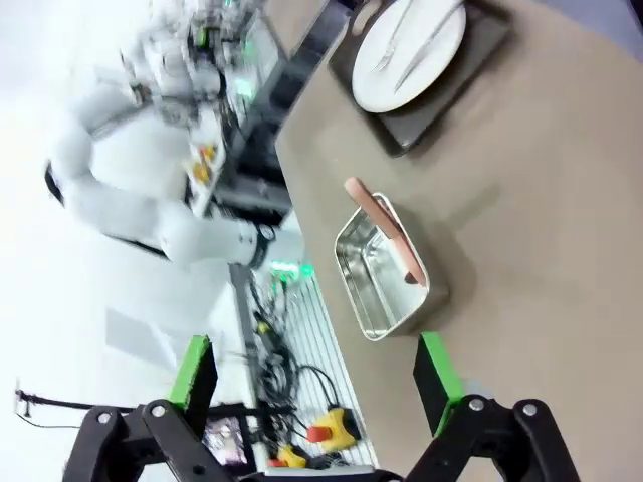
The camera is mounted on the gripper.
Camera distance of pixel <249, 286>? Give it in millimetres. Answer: 1289
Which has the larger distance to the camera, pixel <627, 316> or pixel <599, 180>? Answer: pixel <599, 180>
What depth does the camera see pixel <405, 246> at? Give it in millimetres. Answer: 425
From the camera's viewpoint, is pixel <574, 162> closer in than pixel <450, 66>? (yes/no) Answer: yes
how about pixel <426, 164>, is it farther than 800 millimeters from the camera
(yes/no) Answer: no
